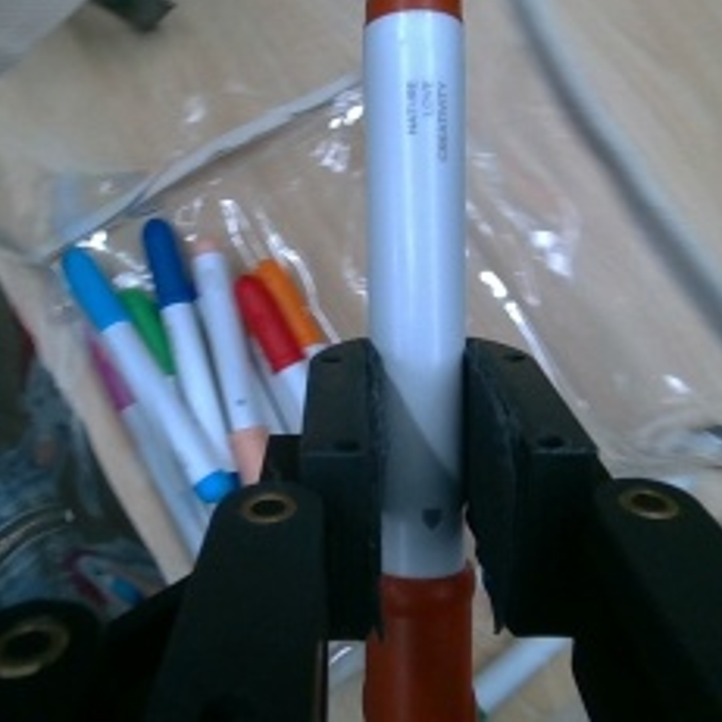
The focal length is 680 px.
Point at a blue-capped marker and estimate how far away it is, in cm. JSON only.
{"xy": [176, 295], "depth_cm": 31.0}
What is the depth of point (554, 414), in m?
0.09
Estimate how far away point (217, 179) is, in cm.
34.0
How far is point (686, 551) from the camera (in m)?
0.06
